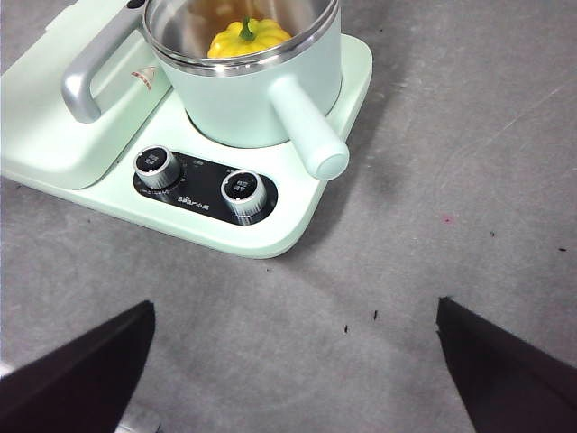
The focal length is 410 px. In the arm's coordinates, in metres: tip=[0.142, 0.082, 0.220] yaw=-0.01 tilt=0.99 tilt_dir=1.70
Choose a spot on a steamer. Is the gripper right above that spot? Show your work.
Steamer: at (253, 100)
Going straight down, the gripper lands at: (353, 419)
Gap right in the image: about -0.051 m
Gap up in the image: about 0.202 m
Image right, in the arm's axes = (cos(yaw), sin(yaw)) = (cos(-0.01), sin(-0.01)) = (1.000, -0.010)
Image up, in the arm's axes = (-sin(yaw), cos(yaw)) = (0.010, 1.000)
Move = gap right * image right + gap up * image up = -0.051 * (1.000, -0.010) + 0.202 * (0.010, 1.000) = (-0.049, 0.203) m
New position = tip + move = (0.142, 0.082) + (-0.049, 0.203) = (0.093, 0.285) m
Length of the move = sqrt((-0.049)^2 + 0.203^2) = 0.209 m
Lined up (within 0.02 m)? 0.209 >= 0.02, so no
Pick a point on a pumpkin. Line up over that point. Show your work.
Pumpkin: at (245, 38)
Going straight down, the gripper lands at: (353, 419)
Gap right in the image: about -0.064 m
Gap up in the image: about 0.285 m
Image right, in the arm's axes = (cos(yaw), sin(yaw)) = (cos(-0.01), sin(-0.01)) = (1.000, -0.010)
Image up, in the arm's axes = (-sin(yaw), cos(yaw)) = (0.010, 1.000)
Move = gap right * image right + gap up * image up = -0.064 * (1.000, -0.010) + 0.285 * (0.010, 1.000) = (-0.061, 0.286) m
New position = tip + move = (0.142, 0.082) + (-0.061, 0.286) = (0.081, 0.368) m
Length of the move = sqrt((-0.061)^2 + 0.286^2) = 0.292 m
Lined up to begin with (within 0.02 m)? 0.292 >= 0.02, so no
